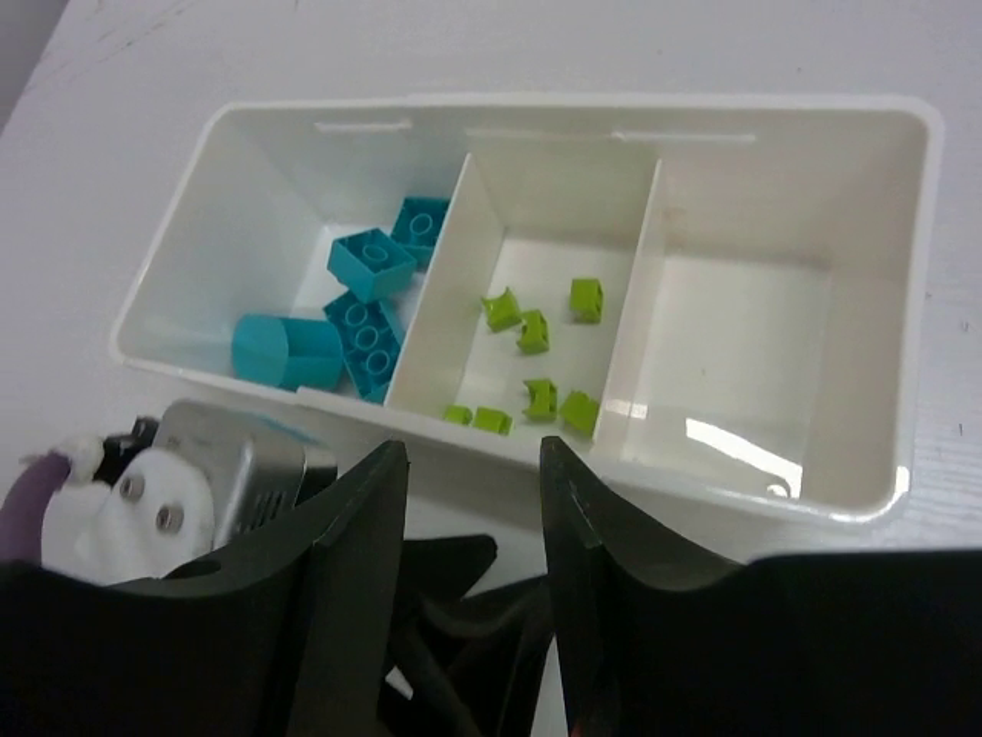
Input: Is the stray green brick located at (585,292) inside 4 inches of the manipulator's finger tips?
Options: No | Yes
Output: No
Input: Is the white tray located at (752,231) at a distance of less than 15 inches from the tips of the gripper fingers?
Options: Yes | No
Output: Yes
